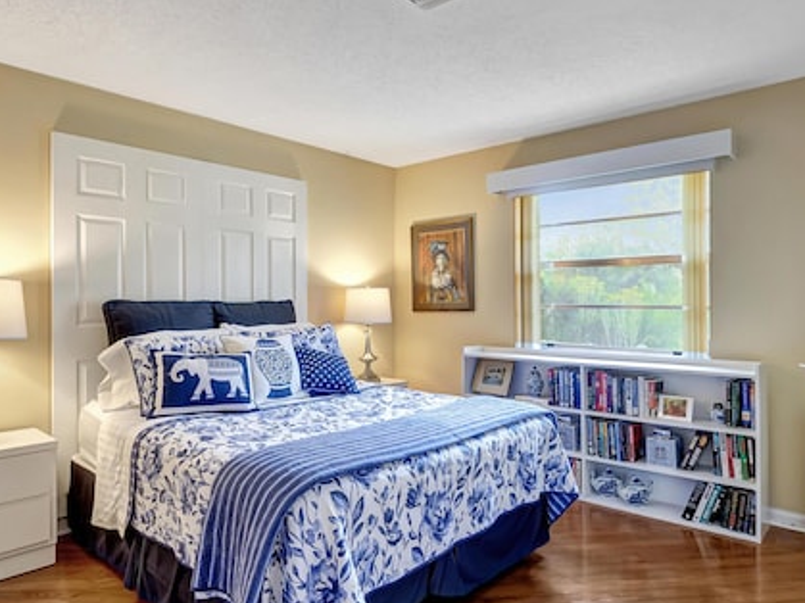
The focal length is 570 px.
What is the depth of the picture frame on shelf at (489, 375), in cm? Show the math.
Endpoints: (471, 377), (512, 377)
True size ≈ 29.0 cm
Size in the image = 512 - 471 = 41 px
Depth = focal length × true size / size in the image = 570 × 29.0 / 41 = 403.2 cm
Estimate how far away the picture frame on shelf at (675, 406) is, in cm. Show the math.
Endpoints: (657, 408), (694, 408)
True size ≈ 21.3 cm
Size in the image = 694 - 657 = 37 px
Depth = focal length × true size / size in the image = 570 × 21.3 / 37 = 328.1 cm
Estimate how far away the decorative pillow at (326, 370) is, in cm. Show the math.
Endpoints: (300, 380), (356, 380)
True size ≈ 31.0 cm
Size in the image = 356 - 300 = 56 px
Depth = focal length × true size / size in the image = 570 × 31.0 / 56 = 315.5 cm
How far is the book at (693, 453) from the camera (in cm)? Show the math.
Endpoints: (706, 432), (683, 470)
True size ≈ 24.8 cm
Size in the image = √((706 - 683)² + (470 - 432)²) = 44 px
Depth = focal length × true size / size in the image = 570 × 24.8 / 44 = 321.3 cm
